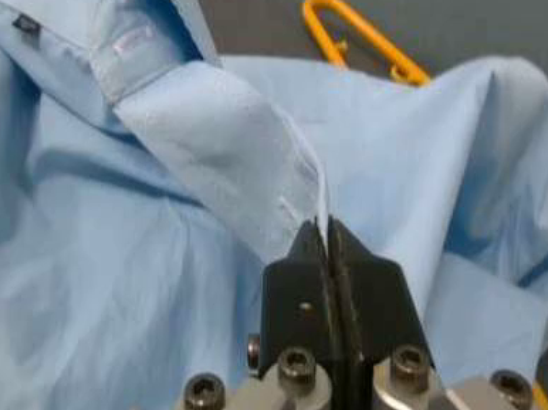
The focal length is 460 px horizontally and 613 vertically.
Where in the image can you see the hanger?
(362, 31)

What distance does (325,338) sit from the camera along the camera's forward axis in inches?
3.92

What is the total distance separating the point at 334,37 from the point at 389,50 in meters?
0.057

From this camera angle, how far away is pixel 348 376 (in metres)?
0.097

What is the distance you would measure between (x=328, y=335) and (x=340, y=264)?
0.026 meters

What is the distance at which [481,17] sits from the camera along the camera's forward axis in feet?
1.529

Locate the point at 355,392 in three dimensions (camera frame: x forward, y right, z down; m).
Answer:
(0.096, 0.017, 0.030)

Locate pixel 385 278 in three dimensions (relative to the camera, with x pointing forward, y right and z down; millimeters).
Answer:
(117, 28, 14)

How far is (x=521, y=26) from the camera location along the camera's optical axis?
45.3 cm

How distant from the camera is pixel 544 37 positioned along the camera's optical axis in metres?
0.448

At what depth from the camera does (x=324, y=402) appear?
3.42 inches

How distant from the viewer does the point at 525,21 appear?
17.68 inches

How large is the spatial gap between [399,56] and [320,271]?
383 millimetres

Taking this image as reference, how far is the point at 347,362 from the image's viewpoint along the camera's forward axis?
9.8 cm
